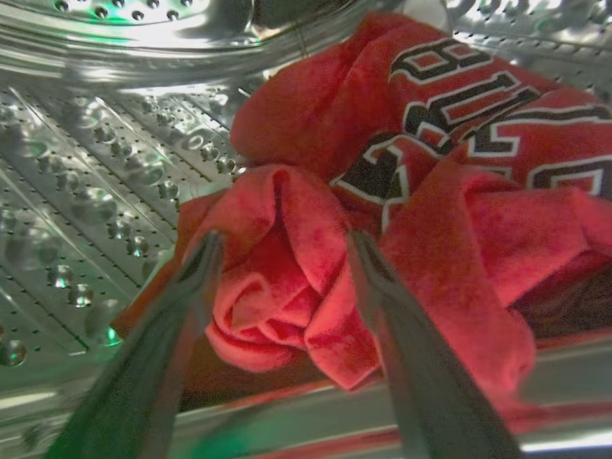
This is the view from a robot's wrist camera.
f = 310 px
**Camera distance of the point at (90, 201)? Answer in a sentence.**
I'd say 21.2 centimetres.

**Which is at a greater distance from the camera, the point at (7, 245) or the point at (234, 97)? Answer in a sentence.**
That would be the point at (234, 97).

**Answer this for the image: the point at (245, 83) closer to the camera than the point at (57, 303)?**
No.

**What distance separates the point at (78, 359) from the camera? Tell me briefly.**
18.4 centimetres, roughly.

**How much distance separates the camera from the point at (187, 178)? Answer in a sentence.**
I'd estimate 24.0 centimetres.

